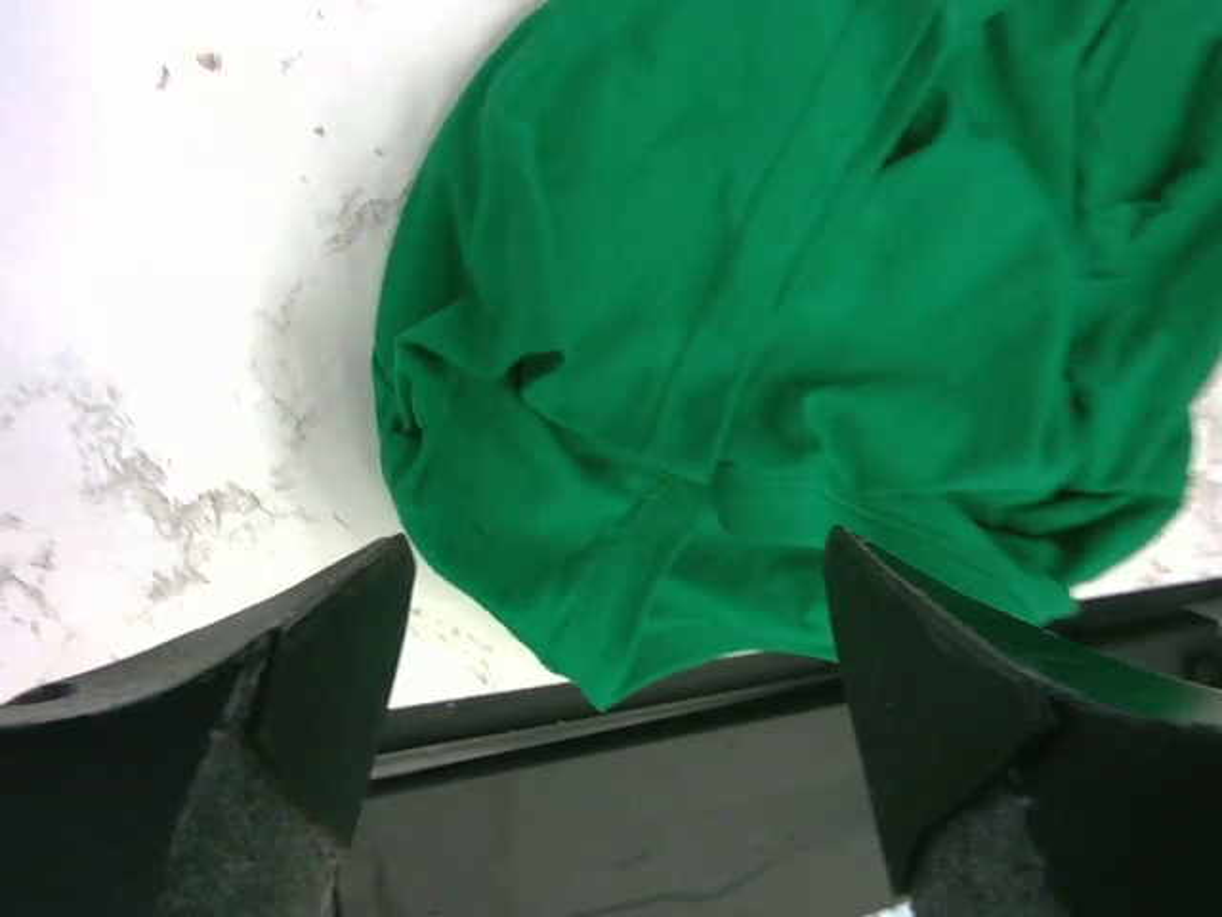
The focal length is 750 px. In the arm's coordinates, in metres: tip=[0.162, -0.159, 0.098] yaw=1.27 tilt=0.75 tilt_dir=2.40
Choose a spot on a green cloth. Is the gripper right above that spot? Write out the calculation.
Green cloth: at (757, 276)
Spot straight below the gripper: (523, 477)
Error right in the image ≈ 0.075 m
Error up in the image ≈ 0.057 m
Image right, in the arm's axes = (cos(yaw), sin(yaw)) = (cos(1.27), sin(1.27)) = (0.296, 0.955)
Image up, in the arm's axes = (-sin(yaw), cos(yaw)) = (-0.955, 0.296)
Move = error right * image right + error up * image up = 0.075 * (0.296, 0.955) + 0.057 * (-0.955, 0.296) = (-0.032, 0.088) m
Goal = tip + move = (0.162, -0.159) + (-0.032, 0.088) = (0.130, -0.071) m
Distance to move = sqrt((-0.032)^2 + 0.088^2) = 0.094 m
Lined up (within 0.02 m)? 0.094 >= 0.02, so no
